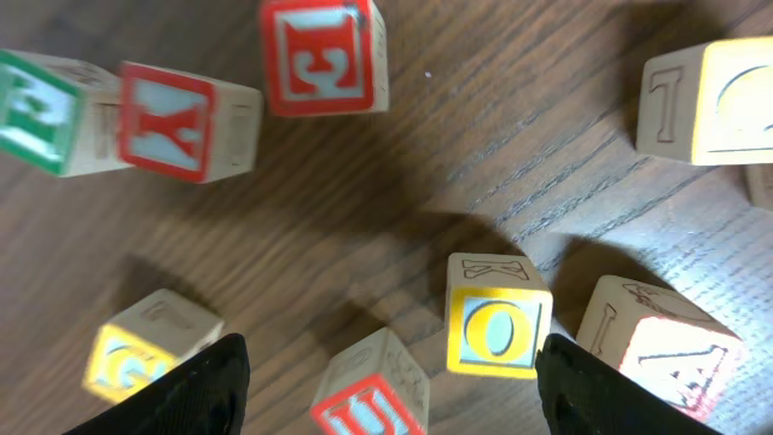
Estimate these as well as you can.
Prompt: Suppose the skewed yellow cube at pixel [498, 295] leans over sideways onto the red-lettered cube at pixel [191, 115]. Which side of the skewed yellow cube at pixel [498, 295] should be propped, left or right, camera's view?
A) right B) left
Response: B) left

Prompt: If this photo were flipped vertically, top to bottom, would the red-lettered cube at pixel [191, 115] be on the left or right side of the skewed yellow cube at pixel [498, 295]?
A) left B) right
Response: A) left

